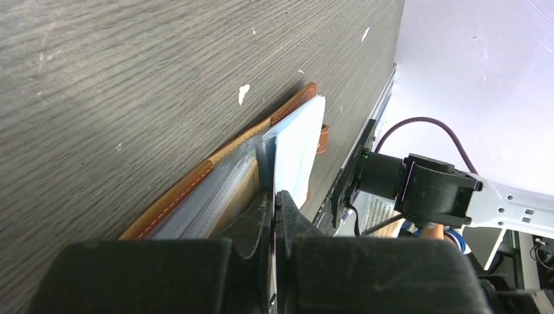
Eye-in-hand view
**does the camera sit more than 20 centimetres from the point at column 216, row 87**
no

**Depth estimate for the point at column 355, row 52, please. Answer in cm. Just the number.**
29.0

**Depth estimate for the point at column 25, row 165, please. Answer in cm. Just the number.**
6.2

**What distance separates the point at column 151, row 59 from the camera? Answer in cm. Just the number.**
8.3

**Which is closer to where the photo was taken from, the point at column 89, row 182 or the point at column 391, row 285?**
point at column 391, row 285

